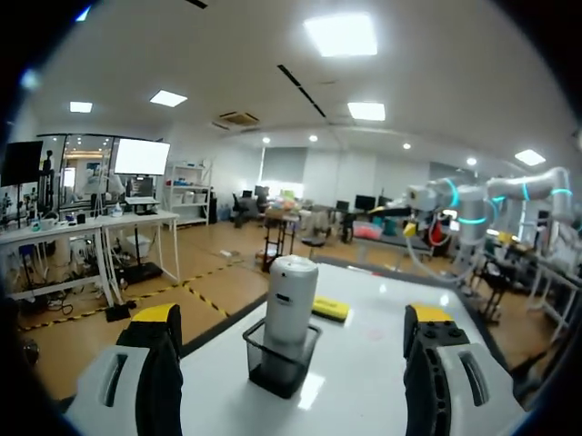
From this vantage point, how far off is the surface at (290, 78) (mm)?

2060 mm

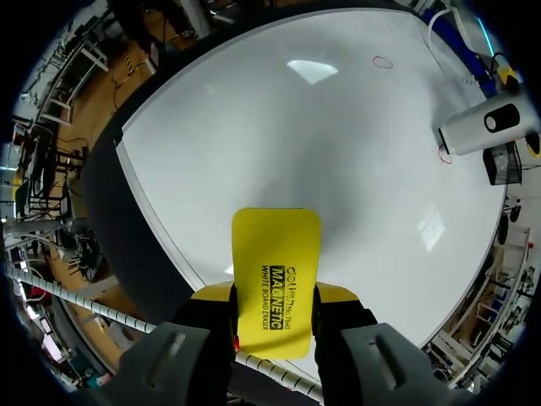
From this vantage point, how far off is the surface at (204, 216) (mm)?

165 mm

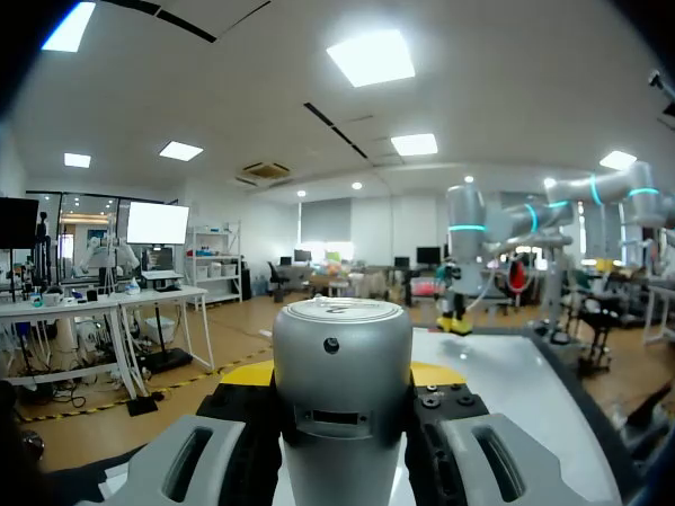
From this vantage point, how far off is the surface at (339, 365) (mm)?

66 mm

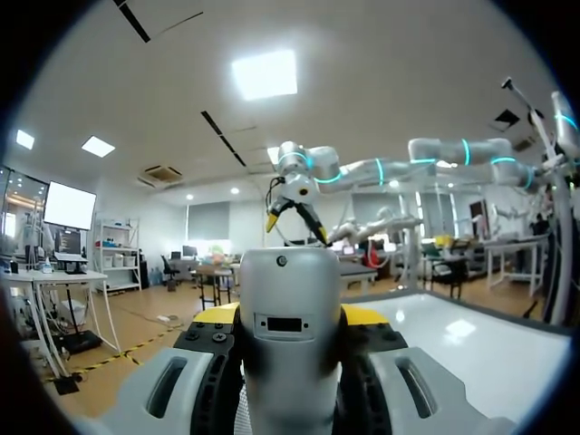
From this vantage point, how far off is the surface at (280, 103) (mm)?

1994 mm

